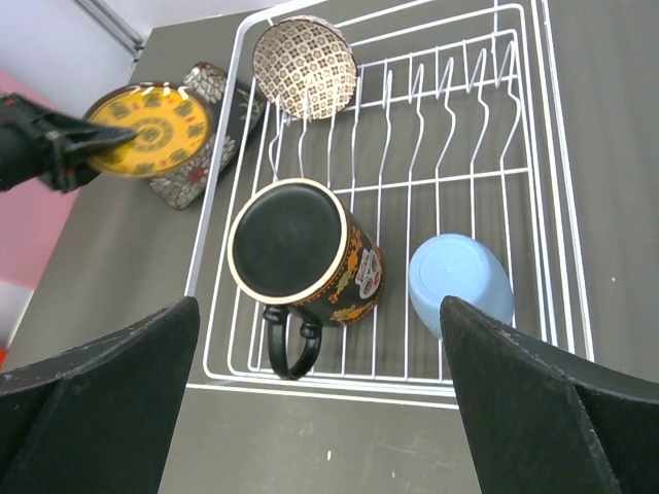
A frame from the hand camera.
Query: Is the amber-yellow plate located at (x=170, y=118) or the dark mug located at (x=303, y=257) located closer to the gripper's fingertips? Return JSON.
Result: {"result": "dark mug"}
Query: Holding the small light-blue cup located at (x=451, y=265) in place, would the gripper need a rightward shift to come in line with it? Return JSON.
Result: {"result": true}
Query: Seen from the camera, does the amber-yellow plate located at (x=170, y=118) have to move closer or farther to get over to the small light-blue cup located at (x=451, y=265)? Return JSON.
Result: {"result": "closer"}
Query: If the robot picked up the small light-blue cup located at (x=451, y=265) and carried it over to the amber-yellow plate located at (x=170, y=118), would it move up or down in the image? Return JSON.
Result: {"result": "up"}
